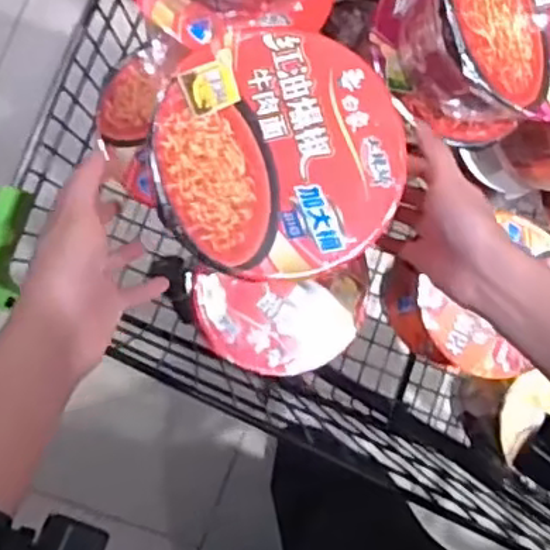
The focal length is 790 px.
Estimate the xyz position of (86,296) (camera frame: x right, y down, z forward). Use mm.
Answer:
(-95, 10, 419)

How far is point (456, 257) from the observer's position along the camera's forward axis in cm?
47.1

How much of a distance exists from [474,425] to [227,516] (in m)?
0.687

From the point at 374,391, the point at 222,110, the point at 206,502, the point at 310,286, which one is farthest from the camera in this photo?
the point at 206,502

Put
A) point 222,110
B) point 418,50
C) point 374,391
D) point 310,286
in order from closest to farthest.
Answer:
point 222,110 < point 418,50 < point 310,286 < point 374,391

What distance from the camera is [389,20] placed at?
0.563 m

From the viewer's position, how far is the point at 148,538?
1.404 m

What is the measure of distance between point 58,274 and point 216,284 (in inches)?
10.59

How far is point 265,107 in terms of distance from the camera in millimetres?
462

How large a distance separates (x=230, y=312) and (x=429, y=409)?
0.361 meters

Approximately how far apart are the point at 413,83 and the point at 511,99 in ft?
0.380

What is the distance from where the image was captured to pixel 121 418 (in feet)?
4.596

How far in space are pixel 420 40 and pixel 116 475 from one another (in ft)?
3.431

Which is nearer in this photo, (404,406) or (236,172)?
(236,172)

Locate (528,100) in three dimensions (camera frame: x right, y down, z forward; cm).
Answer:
(15.8, -10.8, 47.2)

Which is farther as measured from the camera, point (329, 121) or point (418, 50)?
point (418, 50)

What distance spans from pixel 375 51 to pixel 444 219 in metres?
0.157

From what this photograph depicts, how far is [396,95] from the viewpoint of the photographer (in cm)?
57.2

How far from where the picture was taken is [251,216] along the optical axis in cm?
46.1

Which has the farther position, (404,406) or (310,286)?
(404,406)

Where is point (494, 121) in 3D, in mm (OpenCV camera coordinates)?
(169, -118, 589)

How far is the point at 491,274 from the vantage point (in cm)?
44.8

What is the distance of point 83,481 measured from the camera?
138.8 centimetres
